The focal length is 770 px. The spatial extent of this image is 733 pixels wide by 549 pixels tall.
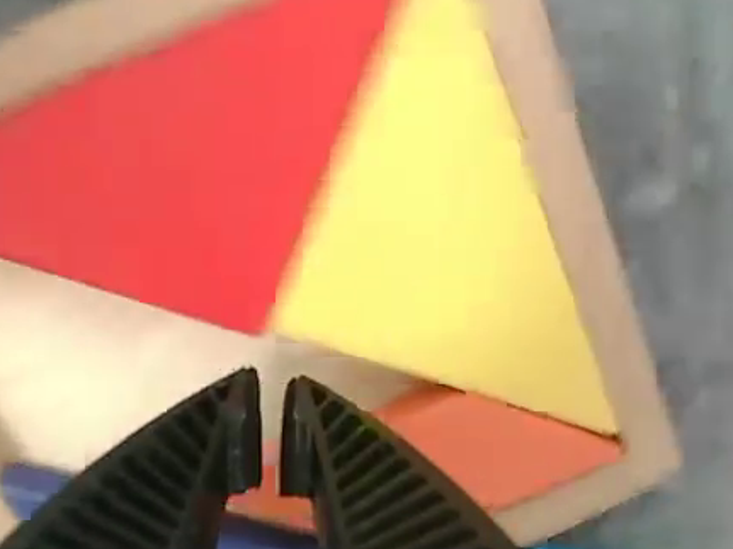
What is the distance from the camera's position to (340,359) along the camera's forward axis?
14.1 cm

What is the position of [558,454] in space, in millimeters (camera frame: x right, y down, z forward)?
(36, 34, 150)

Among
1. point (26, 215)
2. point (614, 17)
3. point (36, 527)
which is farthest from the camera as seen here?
point (614, 17)

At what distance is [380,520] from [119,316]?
61mm

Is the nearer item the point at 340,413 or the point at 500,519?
the point at 340,413

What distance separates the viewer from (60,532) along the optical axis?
0.087 meters

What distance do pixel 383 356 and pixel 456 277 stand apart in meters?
0.019

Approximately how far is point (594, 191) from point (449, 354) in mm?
38

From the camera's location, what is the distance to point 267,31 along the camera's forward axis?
11.7 centimetres

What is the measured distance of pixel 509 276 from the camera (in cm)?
13.8

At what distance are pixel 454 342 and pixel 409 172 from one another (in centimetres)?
3.2

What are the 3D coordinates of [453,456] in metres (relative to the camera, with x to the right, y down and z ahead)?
(0.016, 0.034, 0.146)

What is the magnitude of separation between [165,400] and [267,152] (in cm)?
4.8

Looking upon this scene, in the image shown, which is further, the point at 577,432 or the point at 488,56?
the point at 577,432

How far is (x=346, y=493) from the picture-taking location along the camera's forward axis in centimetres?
9.9

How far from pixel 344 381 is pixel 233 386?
0.031m

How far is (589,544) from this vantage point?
16.6cm

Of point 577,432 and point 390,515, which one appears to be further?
point 577,432

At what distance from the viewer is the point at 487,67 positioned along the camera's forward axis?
127mm

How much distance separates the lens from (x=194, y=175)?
120mm

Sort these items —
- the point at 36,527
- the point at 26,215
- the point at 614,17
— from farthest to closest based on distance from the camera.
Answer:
the point at 614,17
the point at 26,215
the point at 36,527

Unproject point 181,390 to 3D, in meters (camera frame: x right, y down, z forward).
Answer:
(-0.033, 0.021, 0.135)

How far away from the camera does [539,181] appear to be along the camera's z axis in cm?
13.5
